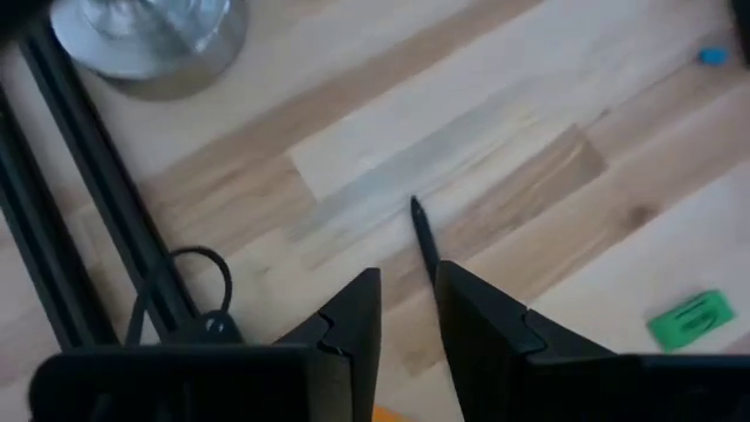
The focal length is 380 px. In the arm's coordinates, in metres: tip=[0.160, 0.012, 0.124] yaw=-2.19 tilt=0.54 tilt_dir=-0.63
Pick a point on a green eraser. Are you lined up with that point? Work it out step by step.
Green eraser: at (681, 326)
Where the gripper would land: (392, 283)
Offset right in the image ≈ 0.180 m
Offset up in the image ≈ -0.027 m
Image right, in the arm's axes = (cos(yaw), sin(yaw)) = (cos(-2.19), sin(-2.19)) = (-0.580, -0.814)
Image up, in the arm's axes = (-sin(yaw), cos(yaw)) = (0.814, -0.580)
Move = offset right × image right + offset up × image up = 0.180 × (-0.580, -0.814) + (-0.027) × (0.814, -0.580) = (-0.126, -0.131) m
Goal = tip + move = (0.160, 0.012) + (-0.126, -0.131) = (0.034, -0.119) m
Length of the move = √((-0.126)² + (-0.131)²) = 0.182 m
Lined up (within 0.02 m)? 0.182 ≥ 0.02, so no
